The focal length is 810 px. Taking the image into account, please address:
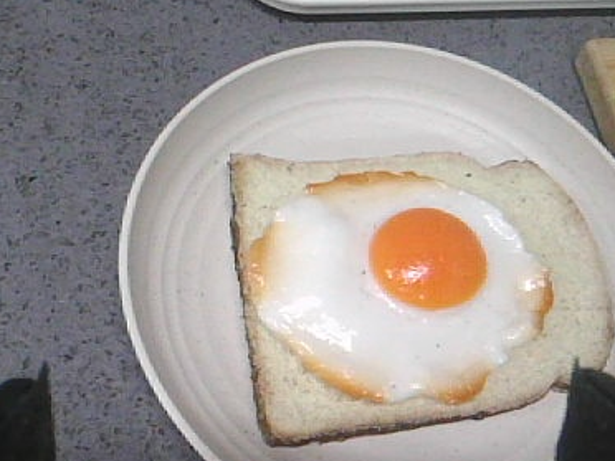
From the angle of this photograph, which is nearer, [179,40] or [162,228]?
[162,228]

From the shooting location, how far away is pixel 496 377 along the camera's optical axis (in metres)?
0.276

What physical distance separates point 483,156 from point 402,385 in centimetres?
11.4

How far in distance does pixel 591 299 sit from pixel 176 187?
15.8cm

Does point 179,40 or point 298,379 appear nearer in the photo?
point 298,379

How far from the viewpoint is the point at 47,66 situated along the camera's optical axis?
1.096 feet

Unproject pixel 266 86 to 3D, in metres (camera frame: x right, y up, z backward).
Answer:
(-0.016, 0.057, -0.323)

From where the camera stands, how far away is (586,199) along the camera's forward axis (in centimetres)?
32.2

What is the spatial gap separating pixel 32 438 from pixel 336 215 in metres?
0.201

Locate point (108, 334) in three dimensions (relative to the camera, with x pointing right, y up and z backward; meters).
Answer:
(-0.069, -0.036, -0.282)

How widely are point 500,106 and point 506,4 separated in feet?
0.244

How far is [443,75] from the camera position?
13.33 inches

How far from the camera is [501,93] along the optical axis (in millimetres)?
335

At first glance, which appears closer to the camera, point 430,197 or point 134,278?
point 134,278

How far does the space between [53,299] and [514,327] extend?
16.1cm

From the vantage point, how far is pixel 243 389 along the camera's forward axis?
0.276m

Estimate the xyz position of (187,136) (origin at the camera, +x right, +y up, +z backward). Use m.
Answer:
(-0.045, 0.035, -0.303)

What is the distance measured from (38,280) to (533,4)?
10.16 inches

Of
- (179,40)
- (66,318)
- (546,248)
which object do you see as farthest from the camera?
(179,40)

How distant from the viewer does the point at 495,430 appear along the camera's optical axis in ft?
0.933

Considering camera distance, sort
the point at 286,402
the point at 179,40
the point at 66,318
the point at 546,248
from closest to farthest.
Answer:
the point at 286,402 → the point at 66,318 → the point at 546,248 → the point at 179,40

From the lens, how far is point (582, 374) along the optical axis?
100mm

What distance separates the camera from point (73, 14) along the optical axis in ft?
1.150
